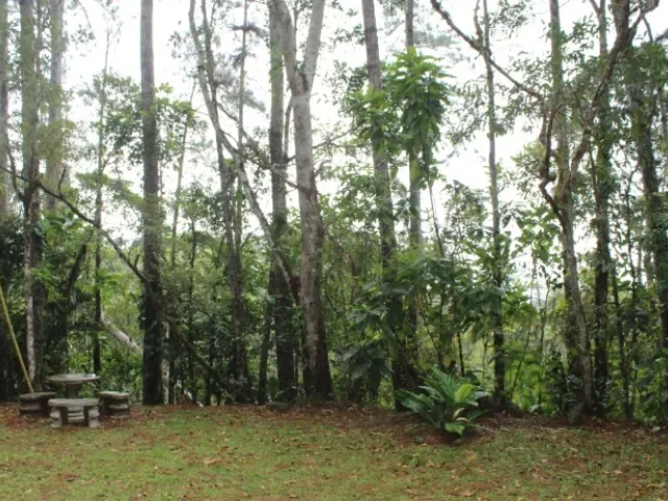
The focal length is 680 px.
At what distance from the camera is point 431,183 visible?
9.16 m

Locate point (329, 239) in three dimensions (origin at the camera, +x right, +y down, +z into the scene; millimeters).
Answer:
(-67, -158, 9813)

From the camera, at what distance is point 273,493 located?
5866mm

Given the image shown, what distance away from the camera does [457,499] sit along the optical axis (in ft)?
18.5

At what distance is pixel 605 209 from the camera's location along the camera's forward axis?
916cm

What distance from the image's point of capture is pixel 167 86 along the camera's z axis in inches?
478

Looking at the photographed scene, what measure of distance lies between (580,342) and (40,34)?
354 inches

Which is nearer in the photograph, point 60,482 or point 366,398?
point 60,482

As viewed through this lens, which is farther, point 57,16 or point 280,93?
point 57,16

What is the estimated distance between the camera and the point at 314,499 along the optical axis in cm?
568

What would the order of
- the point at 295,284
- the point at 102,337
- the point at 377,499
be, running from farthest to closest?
the point at 102,337, the point at 295,284, the point at 377,499

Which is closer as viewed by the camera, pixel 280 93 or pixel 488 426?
pixel 488 426

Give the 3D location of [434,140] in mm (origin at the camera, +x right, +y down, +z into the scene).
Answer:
(1336, -1460, 9025)

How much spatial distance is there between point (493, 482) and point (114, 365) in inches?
362

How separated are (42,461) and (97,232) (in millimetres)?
4501

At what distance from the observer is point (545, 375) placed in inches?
374

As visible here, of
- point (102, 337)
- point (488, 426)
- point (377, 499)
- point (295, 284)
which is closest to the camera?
point (377, 499)

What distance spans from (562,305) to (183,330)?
19.1 feet

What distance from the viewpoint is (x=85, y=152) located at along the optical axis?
11504 mm

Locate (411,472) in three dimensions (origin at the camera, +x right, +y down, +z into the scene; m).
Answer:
(0.74, 2.11, 6.49)

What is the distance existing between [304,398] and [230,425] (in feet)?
5.06

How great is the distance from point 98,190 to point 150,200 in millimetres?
913

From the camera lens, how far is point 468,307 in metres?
8.61
